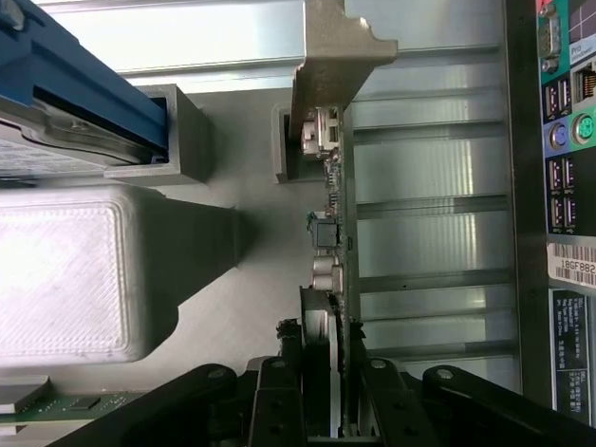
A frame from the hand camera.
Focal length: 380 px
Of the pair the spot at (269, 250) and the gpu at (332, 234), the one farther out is the spot at (269, 250).
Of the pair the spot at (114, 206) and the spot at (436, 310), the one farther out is the spot at (436, 310).
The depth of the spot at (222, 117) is 7.7 inches.
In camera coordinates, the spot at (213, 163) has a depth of 7.7 inches.
